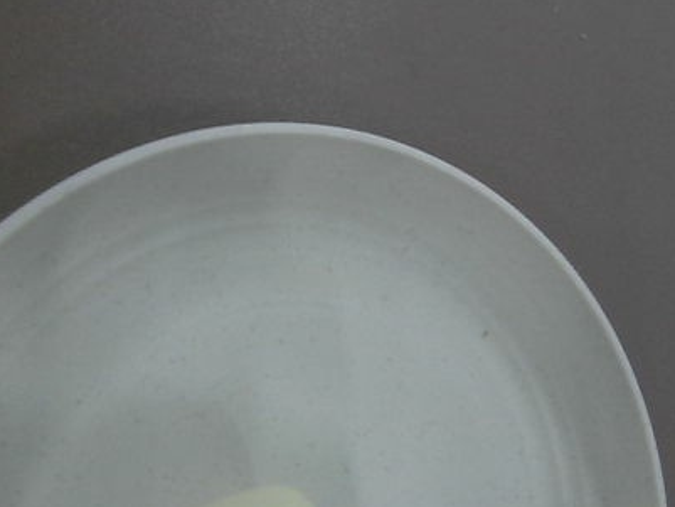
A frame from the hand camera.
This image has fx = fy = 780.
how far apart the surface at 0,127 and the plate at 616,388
17.0 centimetres
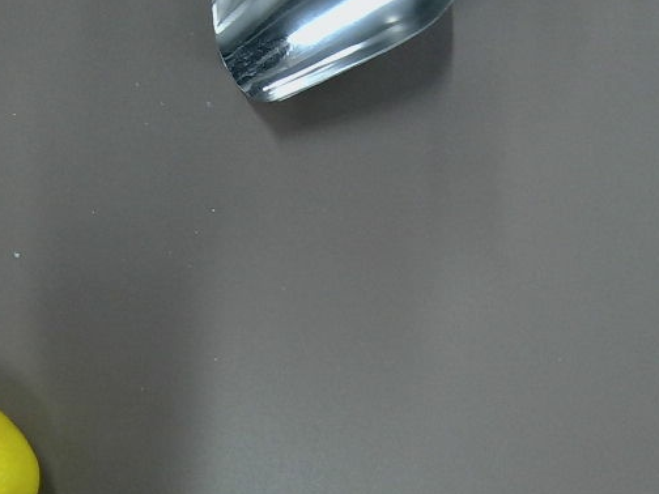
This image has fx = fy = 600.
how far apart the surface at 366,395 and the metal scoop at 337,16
21.2 centimetres
